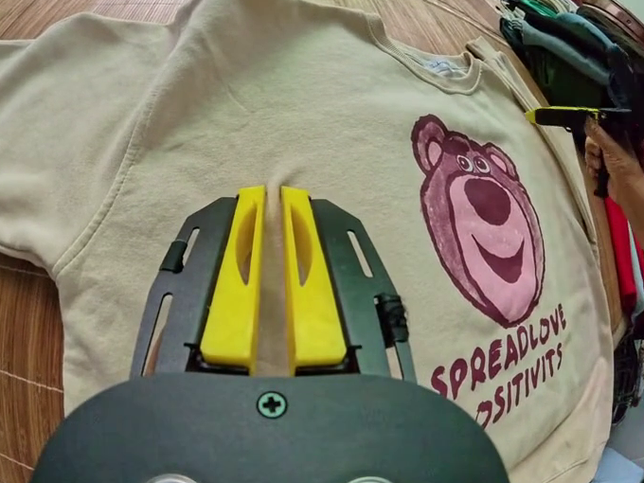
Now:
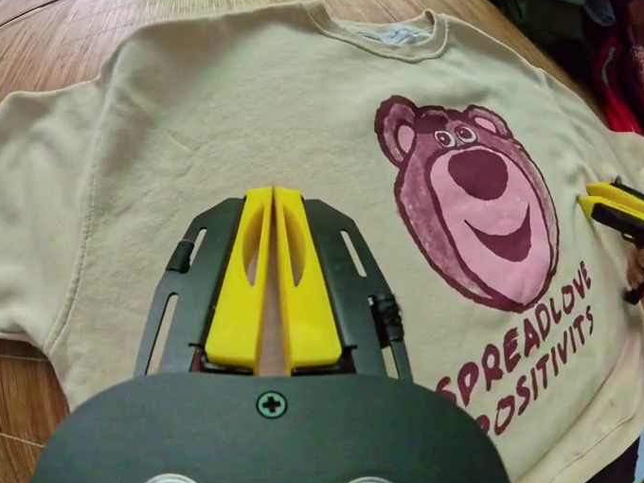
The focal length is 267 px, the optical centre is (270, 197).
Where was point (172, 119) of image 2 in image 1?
[235, 78]
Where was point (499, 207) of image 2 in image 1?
[500, 233]
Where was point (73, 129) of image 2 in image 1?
[136, 59]
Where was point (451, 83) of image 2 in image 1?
[476, 120]
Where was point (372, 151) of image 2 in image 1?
[407, 154]
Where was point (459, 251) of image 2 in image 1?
[465, 259]
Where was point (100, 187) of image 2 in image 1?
[156, 119]
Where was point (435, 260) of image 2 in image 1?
[445, 260]
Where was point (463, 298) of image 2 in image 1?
[464, 299]
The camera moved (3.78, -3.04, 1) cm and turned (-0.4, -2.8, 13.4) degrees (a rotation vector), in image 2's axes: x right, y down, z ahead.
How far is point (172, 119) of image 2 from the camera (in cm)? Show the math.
In image 1: (235, 78)
Lens distortion: too large to triangulate
Depth by eye ≈ 20.1 cm
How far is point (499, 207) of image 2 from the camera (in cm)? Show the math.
In image 1: (500, 233)
Lens distortion: too large to triangulate
Depth by eye ≈ 18.7 cm
